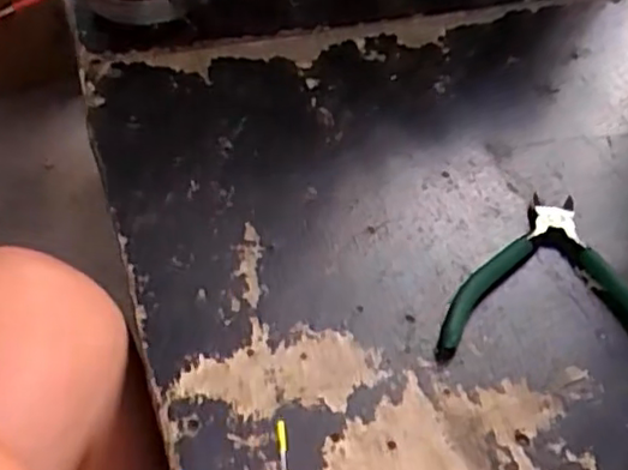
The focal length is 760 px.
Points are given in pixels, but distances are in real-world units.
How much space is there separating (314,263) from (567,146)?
22.4cm

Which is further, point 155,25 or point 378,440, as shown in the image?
point 155,25

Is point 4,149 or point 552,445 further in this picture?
point 4,149

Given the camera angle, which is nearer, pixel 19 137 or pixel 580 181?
pixel 580 181

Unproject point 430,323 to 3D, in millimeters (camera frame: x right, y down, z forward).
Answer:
(66, 50, 428)

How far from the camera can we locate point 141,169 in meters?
0.51

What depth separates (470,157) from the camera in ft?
1.76

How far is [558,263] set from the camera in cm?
46.8

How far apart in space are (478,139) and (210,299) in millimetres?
238

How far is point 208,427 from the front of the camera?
37.2cm

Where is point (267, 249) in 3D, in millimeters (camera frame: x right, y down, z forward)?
(-28, 9, 464)

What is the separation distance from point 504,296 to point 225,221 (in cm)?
17.6

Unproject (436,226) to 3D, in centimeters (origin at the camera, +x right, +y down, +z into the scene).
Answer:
(7.8, -0.6, 48.4)

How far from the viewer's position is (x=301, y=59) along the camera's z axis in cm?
60.6

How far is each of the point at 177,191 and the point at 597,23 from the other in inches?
16.35

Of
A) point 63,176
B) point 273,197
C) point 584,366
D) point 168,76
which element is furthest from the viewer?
point 63,176

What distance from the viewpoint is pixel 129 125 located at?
546 millimetres

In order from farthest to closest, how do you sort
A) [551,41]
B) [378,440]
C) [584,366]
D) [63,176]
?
[63,176]
[551,41]
[584,366]
[378,440]

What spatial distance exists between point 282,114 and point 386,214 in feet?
0.41

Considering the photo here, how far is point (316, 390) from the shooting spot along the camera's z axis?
0.39 metres

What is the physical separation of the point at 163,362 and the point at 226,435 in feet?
0.18

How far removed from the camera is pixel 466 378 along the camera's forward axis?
406 millimetres

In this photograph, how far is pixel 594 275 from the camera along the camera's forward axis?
45.6cm
